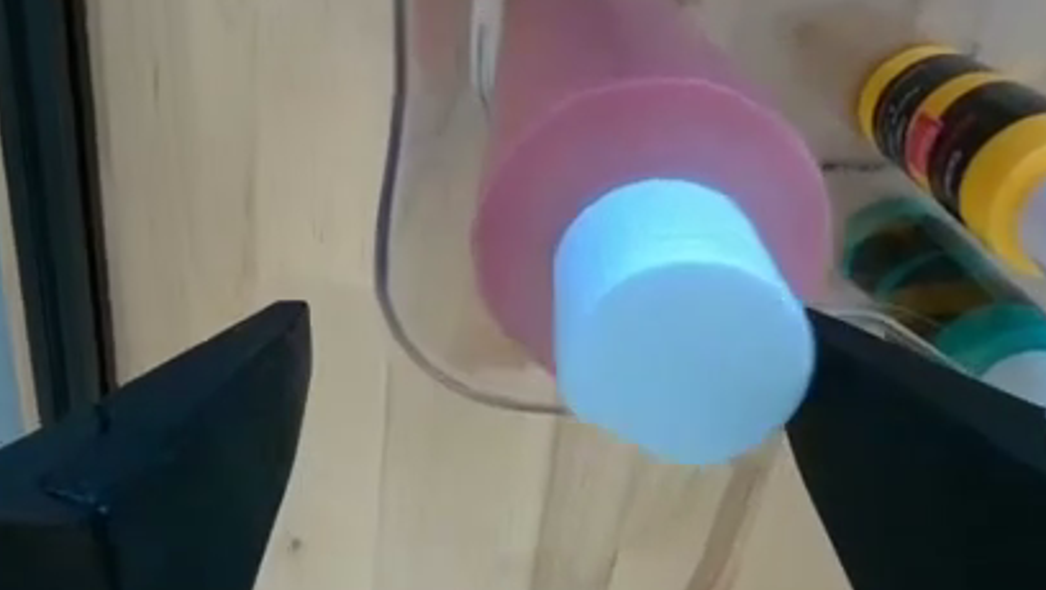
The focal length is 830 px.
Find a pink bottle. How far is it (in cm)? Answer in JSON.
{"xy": [649, 229], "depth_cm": 9.0}
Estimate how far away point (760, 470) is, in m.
0.30
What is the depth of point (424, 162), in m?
0.26
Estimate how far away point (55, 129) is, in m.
0.24
